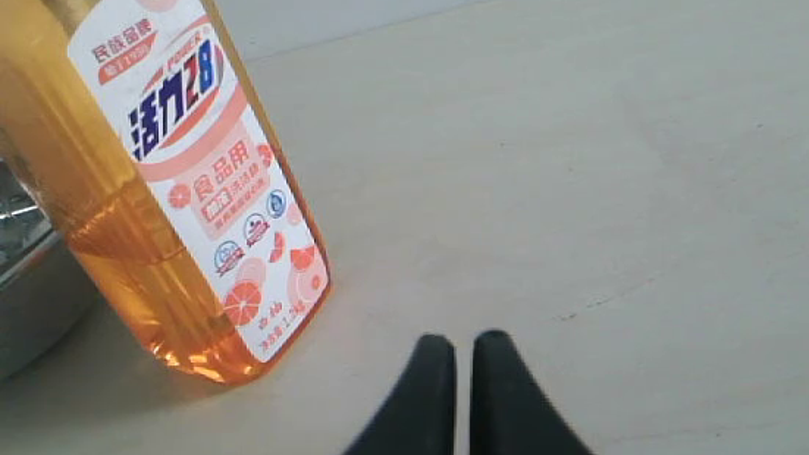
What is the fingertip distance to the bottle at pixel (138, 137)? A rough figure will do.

0.21m

